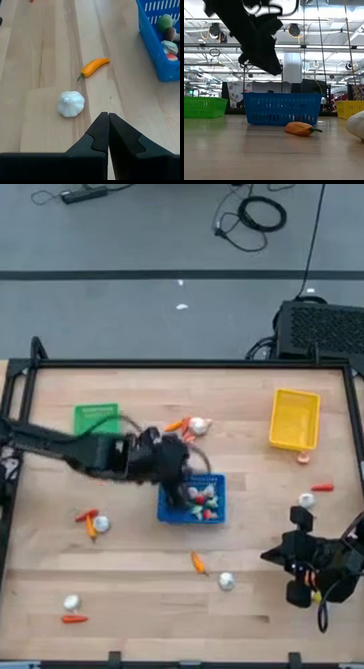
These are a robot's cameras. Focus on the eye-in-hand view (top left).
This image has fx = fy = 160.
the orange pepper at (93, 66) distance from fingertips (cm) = 15.4
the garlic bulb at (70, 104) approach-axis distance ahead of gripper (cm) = 9.0
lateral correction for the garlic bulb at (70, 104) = left
